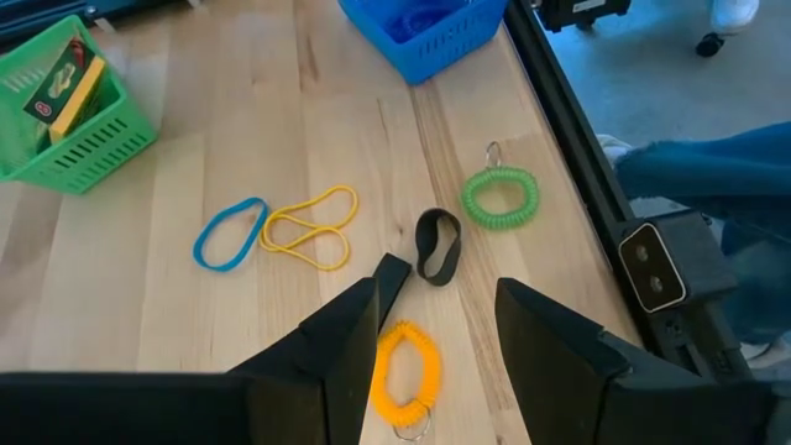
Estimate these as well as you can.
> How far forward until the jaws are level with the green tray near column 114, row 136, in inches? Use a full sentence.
Depth-wise, along the approach, the green tray near column 114, row 136 lies in front of the fingers by 9.7 in.
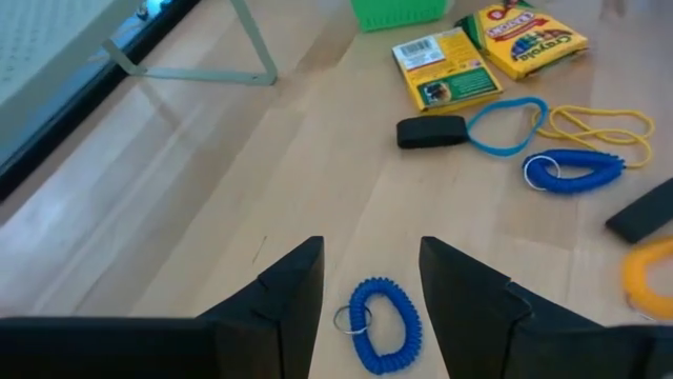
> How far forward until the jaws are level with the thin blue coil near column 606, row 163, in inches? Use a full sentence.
Depth-wise, along the approach, the thin blue coil near column 606, row 163 lies in front of the fingers by 5.2 in.
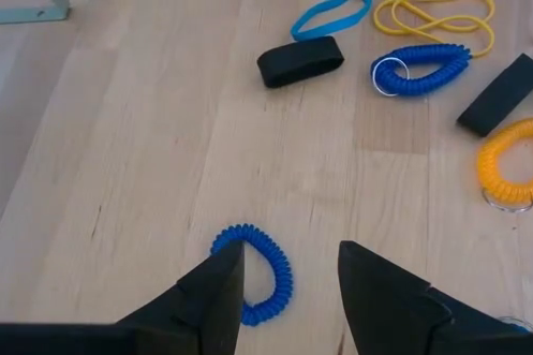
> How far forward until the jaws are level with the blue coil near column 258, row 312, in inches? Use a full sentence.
Depth-wise, along the approach, the blue coil near column 258, row 312 lies in front of the fingers by 2.4 in.
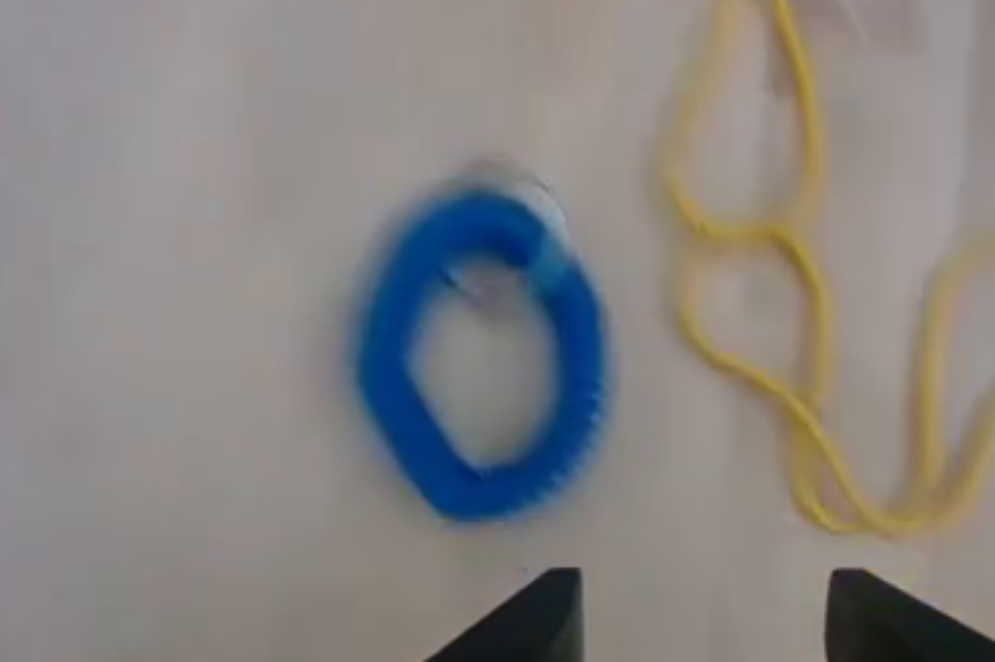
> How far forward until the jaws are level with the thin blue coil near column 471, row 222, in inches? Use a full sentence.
Depth-wise, along the approach, the thin blue coil near column 471, row 222 lies in front of the fingers by 2.6 in.
